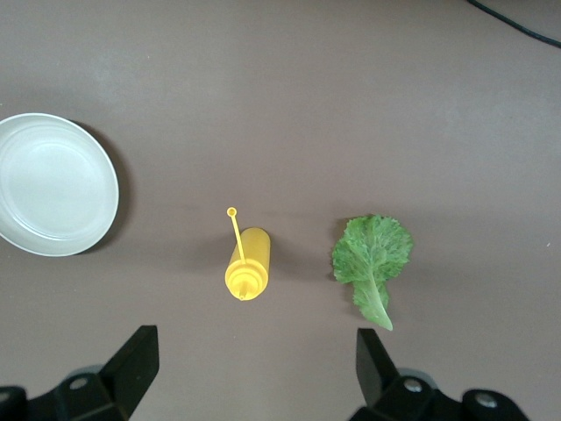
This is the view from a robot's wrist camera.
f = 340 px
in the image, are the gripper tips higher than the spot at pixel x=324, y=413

yes

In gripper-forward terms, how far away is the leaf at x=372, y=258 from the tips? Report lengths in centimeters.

around 33.0 cm

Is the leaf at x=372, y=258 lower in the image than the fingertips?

no

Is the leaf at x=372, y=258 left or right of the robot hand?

right

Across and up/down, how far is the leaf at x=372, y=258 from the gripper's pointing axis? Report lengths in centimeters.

right 14.5 cm and down 4.7 cm

